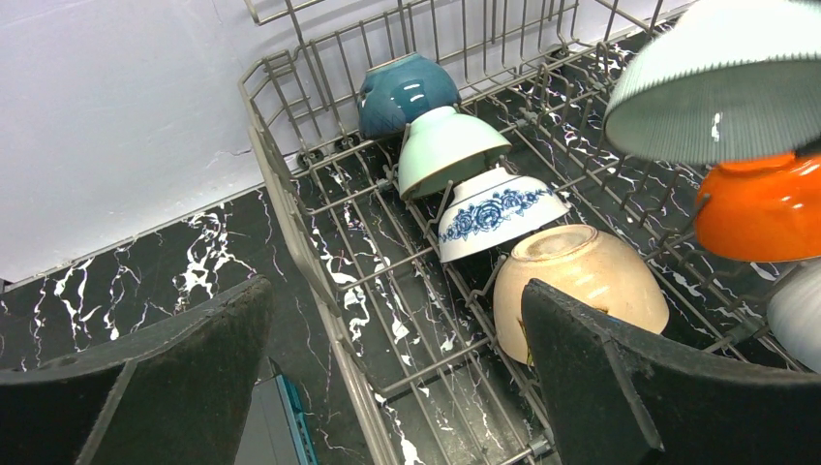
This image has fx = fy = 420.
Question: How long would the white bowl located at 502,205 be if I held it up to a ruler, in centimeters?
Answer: It comes to about 9.3 centimeters.

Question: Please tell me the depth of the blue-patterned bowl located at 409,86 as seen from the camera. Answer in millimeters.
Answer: It's about 439 millimeters away.

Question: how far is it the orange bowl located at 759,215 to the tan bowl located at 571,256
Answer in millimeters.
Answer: About 139 millimeters.

